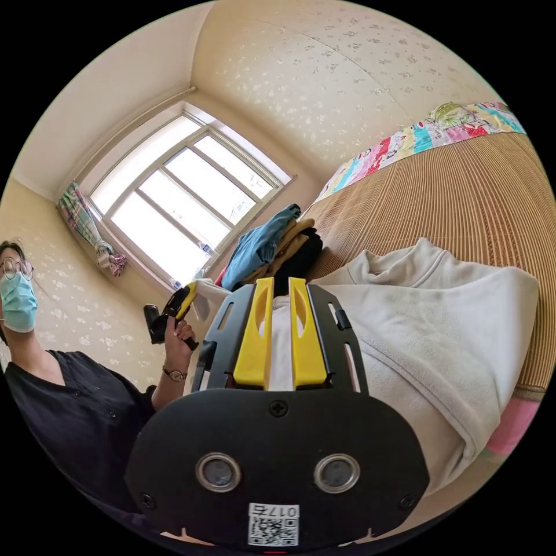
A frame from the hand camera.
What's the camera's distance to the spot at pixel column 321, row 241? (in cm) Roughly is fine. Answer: 69
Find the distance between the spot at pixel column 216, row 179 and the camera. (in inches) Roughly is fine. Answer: 74
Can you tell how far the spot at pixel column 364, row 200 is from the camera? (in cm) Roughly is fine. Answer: 67
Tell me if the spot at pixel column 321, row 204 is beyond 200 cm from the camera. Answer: no
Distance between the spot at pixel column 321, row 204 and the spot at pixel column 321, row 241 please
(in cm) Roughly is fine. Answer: 71
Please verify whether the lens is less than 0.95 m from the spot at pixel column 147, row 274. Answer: no
